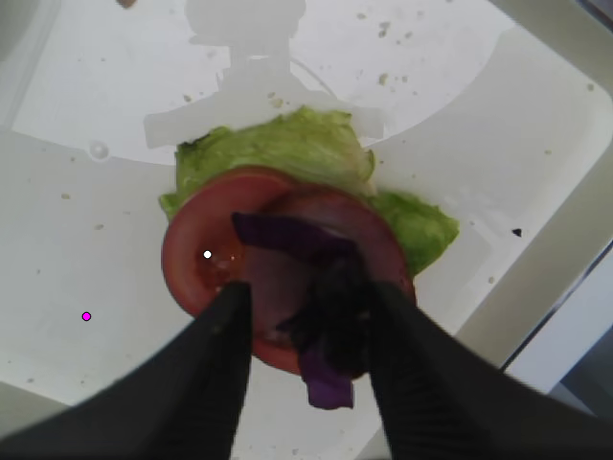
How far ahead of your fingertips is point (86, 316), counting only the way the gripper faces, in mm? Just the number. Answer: 65
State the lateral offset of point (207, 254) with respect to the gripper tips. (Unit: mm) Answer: 35 left
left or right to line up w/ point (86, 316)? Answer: left
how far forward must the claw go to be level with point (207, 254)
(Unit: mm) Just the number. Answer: 40
